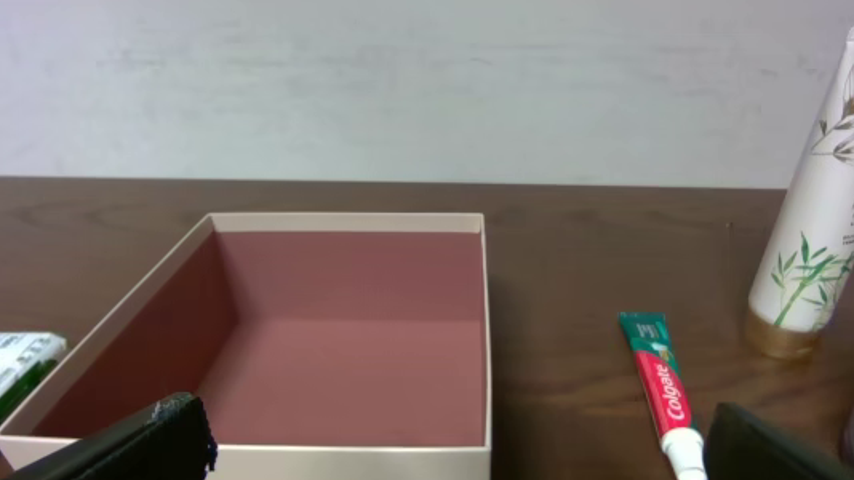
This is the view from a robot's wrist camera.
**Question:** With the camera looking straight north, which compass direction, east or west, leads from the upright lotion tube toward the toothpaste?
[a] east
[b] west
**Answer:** b

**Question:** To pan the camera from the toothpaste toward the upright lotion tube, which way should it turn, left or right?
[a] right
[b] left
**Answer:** a

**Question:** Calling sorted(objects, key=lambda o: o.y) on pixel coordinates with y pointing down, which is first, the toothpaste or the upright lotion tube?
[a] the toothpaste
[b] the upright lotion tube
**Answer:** b

